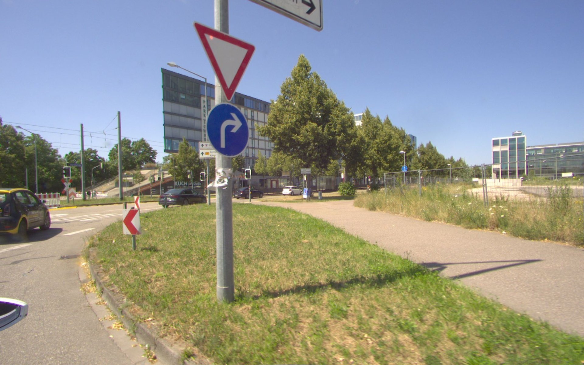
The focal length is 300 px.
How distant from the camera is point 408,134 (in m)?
55.5

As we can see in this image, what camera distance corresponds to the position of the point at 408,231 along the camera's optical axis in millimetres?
9028

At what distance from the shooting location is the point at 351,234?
28.6 ft

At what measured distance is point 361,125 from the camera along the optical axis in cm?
4990

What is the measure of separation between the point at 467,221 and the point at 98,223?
45.6ft

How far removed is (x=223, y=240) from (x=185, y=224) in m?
3.82

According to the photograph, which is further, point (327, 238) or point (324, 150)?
point (324, 150)

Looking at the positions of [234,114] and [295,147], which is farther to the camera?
[295,147]

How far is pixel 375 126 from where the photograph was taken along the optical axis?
47539 millimetres

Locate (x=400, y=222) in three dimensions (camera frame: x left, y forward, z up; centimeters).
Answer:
(-396, 1098, -122)

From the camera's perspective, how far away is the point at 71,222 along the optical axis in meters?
13.0

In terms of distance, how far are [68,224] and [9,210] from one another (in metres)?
4.79

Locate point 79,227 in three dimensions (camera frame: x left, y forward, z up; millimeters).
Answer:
(7966, 11165, -1424)

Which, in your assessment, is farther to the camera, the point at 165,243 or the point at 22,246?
the point at 22,246

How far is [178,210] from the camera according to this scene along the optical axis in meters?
16.8

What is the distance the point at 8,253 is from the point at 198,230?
4428mm

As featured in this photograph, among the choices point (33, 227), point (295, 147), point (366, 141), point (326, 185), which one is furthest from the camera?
point (326, 185)

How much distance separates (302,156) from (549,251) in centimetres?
2696

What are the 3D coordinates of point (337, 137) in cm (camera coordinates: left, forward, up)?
(-435, 2886, 474)

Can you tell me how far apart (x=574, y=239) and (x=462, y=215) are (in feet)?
10.6

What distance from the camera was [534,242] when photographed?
268 inches

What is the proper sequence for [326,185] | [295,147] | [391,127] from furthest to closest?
[326,185] → [391,127] → [295,147]

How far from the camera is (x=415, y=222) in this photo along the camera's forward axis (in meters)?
11.0
